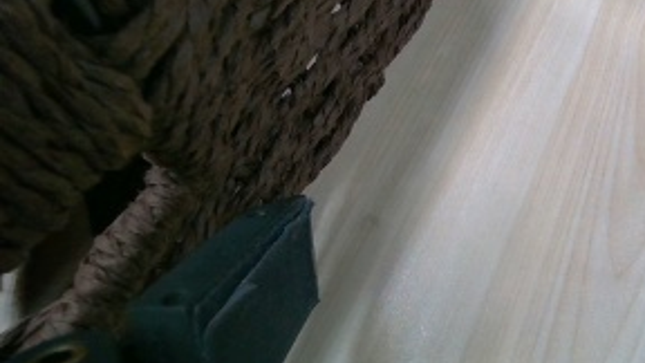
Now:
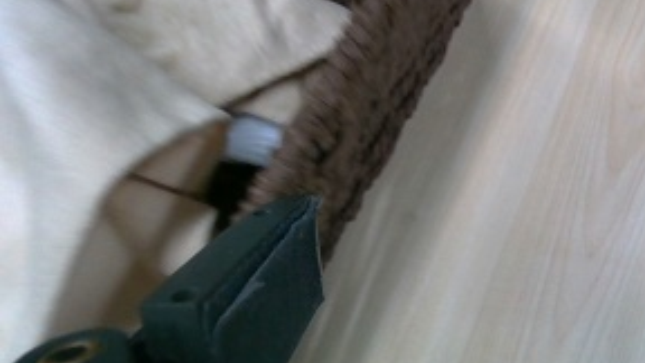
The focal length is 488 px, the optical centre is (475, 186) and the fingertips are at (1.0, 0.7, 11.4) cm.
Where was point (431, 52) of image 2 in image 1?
[402, 14]
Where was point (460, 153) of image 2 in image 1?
[441, 140]
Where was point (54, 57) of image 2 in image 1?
out of view
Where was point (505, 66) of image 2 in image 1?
[501, 38]
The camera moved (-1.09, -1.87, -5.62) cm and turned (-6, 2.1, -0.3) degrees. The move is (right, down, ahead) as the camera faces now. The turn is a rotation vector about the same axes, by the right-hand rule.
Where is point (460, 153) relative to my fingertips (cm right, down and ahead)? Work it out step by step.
Same point in image 1: (441, 140)
Lens distortion: small
Corrected for the turn = (441, 140) rotated by (6, -2.1, 0.3) degrees = (423, 87)
Disparity in y = 87 - 153 = -66 px
Pixels from centre = 87 - 186 = -99 px
Depth = (focal length * move down - pixels from centre * move ahead) / disparity = (488 * (-1.87) - (-99) * (-5.62)) / (-66) = (-912.56 - 556.38) / (-66) = -1468.94 / (-66) = 22.3 cm
Right of the camera = (x - centre x) * depth / focal length = (460 - 475) * 22.3 / 488 = -0.7 cm
Down from the camera = (y - centre y) * depth / focal length = (153 - 186) * 22.3 / 488 = -1.5 cm
From the fingertips = (right, down, depth) - fingertips = (-0.7, -1.5, 22.3) - (1.0, 0.7, 11.4) = (-1.7, -2.2, 10.9) cm
If I closed now, would that point be between the fingertips? no
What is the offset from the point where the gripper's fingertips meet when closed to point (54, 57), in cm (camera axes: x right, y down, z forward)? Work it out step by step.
Same point in image 1: out of view, so can't triangulate
Depth by eye ≈ 13.1 cm
Right of the camera = (x - centre x) * depth / focal length = (54 - 475) * 13.1 / 488 = -11.3 cm
Down from the camera = (y - centre y) * depth / focal length = (57 - 186) * 13.1 / 488 = -3.5 cm
From the fingertips = (right, down, depth) - fingertips = (-11.3, -3.5, 13.1) - (1.0, 0.7, 11.4) = (-12.3, -4.2, 1.7) cm
If I closed now, would that point be between the fingertips? no
